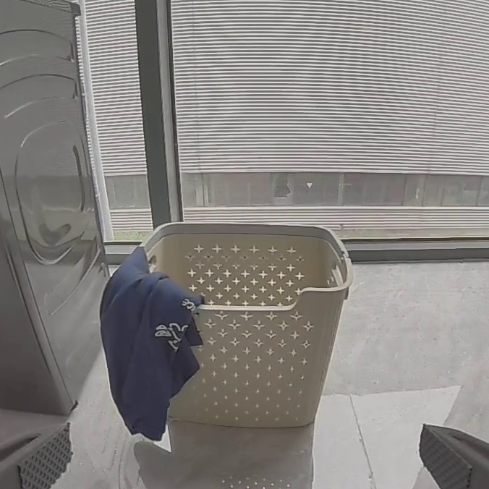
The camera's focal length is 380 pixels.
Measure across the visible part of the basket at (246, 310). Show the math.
Physical size ≈ 41.6 cm
Edge pixels: (244, 427), (249, 224)
Size in pixels = √((249 - 244)² + (427 - 224)²) = 203 px
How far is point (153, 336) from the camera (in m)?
0.567
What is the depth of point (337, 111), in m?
1.197
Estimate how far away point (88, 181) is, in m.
0.841
